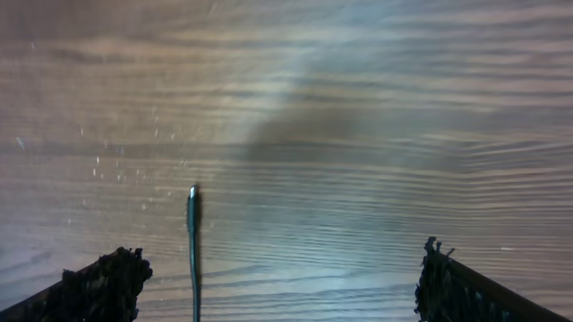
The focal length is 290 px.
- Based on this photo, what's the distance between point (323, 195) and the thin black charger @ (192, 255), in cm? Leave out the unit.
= 10.8
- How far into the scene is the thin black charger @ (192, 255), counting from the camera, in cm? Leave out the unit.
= 21.7
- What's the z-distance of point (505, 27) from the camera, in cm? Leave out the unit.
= 15.8
